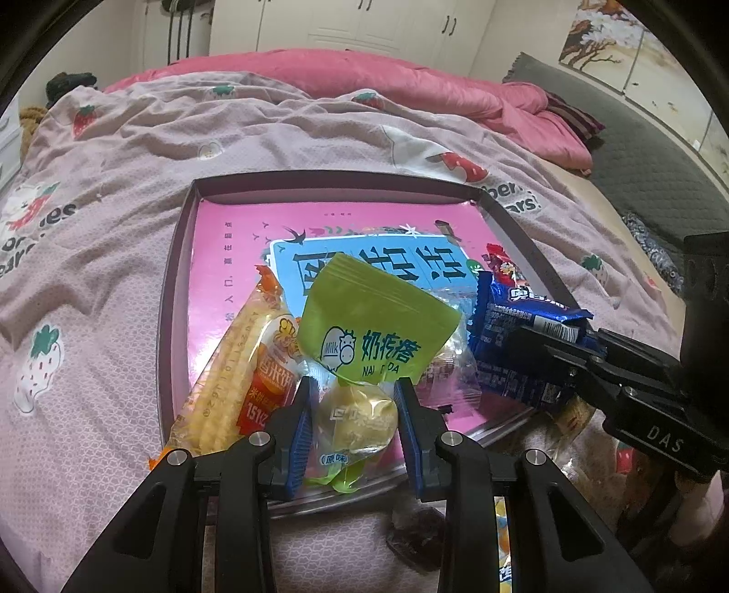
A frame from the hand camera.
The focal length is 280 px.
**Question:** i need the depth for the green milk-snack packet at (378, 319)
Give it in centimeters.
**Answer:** I'd estimate 9.9 cm.

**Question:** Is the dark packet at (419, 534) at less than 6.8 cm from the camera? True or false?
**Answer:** False.

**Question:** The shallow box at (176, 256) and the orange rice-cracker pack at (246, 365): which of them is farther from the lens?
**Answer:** The shallow box is the farther one.

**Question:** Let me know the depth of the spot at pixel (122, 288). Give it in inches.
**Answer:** 5.6 in or so.

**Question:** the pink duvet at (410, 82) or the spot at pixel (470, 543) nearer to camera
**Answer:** Should be the spot at pixel (470, 543).

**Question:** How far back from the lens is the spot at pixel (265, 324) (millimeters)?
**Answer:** I'd say 109 mm.

